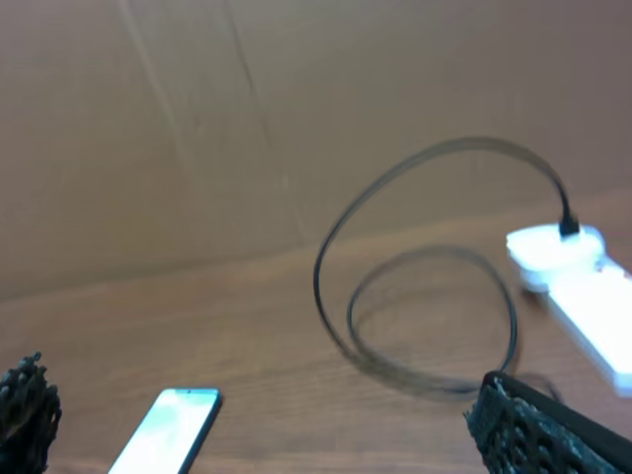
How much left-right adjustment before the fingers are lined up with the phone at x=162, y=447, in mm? left by 98 mm
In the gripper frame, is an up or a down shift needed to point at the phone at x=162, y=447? down
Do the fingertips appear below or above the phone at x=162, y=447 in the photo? above
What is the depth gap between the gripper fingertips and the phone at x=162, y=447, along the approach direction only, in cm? 19.3 cm
